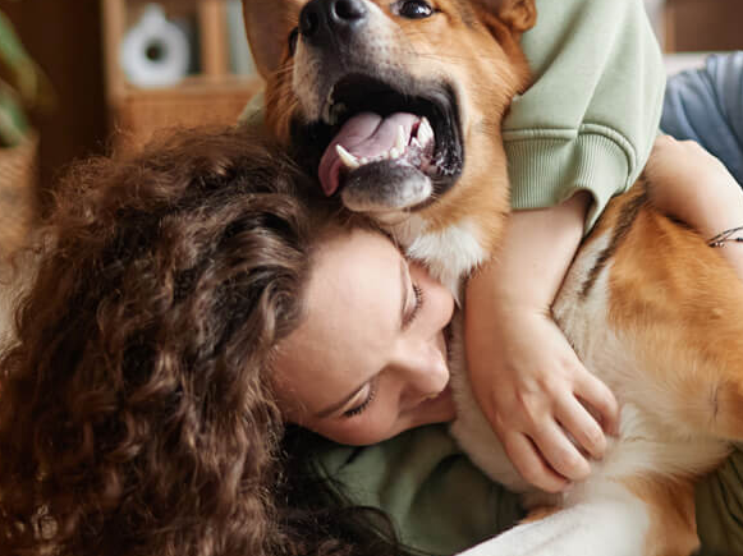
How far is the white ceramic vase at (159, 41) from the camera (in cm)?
477.0
